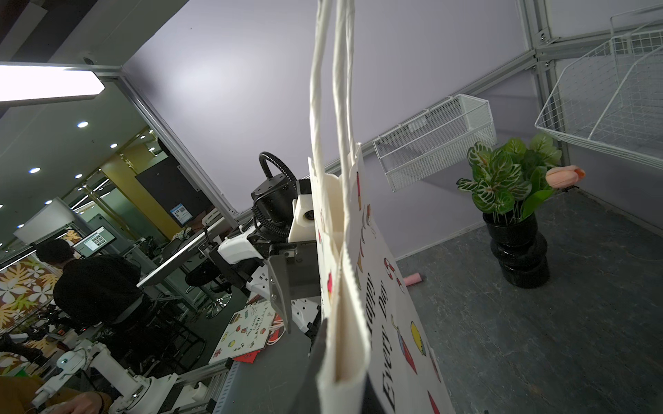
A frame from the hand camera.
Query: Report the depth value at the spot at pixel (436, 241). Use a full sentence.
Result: The z-distance from the camera to the spot at pixel (436, 241) is 79.6 cm.
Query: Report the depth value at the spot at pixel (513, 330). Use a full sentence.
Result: The z-distance from the camera to the spot at pixel (513, 330) is 48.4 cm.
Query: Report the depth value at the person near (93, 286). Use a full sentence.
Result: The z-distance from the camera to the person near (93, 286) is 194.5 cm.
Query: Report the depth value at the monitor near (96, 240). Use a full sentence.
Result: The z-distance from the camera to the monitor near (96, 240) is 265.7 cm.
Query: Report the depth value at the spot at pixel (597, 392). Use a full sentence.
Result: The z-distance from the camera to the spot at pixel (597, 392) is 36.5 cm.
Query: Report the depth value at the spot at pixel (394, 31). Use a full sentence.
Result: The z-distance from the camera to the spot at pixel (394, 31) is 59.4 cm.
